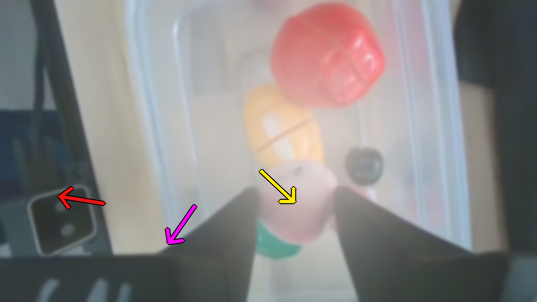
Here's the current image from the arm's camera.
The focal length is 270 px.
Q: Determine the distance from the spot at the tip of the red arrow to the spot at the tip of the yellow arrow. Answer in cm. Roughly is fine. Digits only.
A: 19
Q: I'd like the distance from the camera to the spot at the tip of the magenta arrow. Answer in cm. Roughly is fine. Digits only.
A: 22
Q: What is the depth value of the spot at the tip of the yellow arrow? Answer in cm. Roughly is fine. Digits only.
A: 10
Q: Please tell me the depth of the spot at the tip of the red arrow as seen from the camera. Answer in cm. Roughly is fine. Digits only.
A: 20
